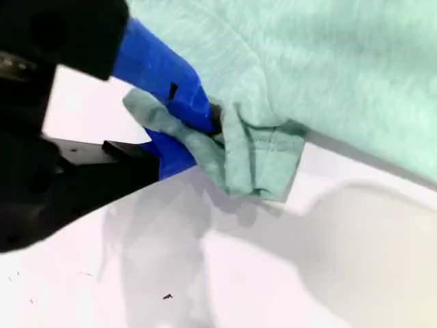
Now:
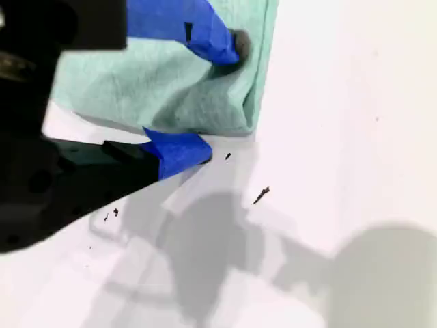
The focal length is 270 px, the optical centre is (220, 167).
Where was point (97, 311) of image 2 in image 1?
out of view
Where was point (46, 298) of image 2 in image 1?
out of view
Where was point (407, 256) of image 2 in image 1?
out of view
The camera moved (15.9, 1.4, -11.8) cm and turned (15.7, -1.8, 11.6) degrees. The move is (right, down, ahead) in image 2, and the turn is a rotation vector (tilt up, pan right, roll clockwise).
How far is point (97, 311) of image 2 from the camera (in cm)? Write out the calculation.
Same point in image 1: out of view, so can't triangulate
Depth by eye ≈ 10.9 cm
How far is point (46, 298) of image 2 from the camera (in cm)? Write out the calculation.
Same point in image 1: out of view, so can't triangulate
Depth by eye ≈ 12.8 cm
